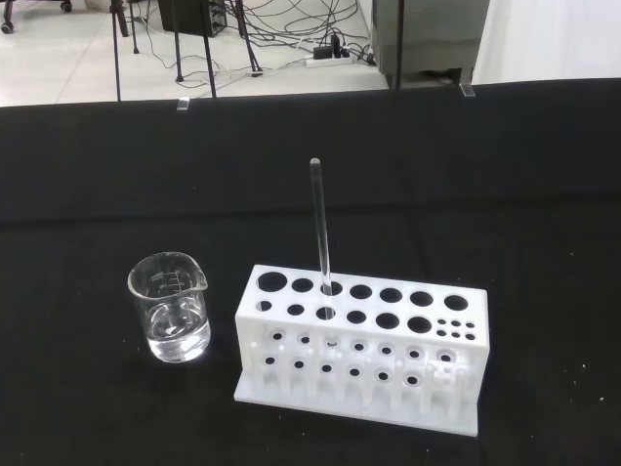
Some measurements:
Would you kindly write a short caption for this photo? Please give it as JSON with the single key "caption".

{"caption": "A beaker of clear liquid beside a white test tube rack holding a clear rod on a black surface"}

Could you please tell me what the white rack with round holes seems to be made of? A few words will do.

White plastic

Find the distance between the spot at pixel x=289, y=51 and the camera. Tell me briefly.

Roughly 2.97 meters from the viewpoint.

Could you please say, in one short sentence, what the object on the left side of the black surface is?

It is a clear beaker with some clear liquid in it.

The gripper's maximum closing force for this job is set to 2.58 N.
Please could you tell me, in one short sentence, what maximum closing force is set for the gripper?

The gripper's maximum closing force is set to 2.58 N.

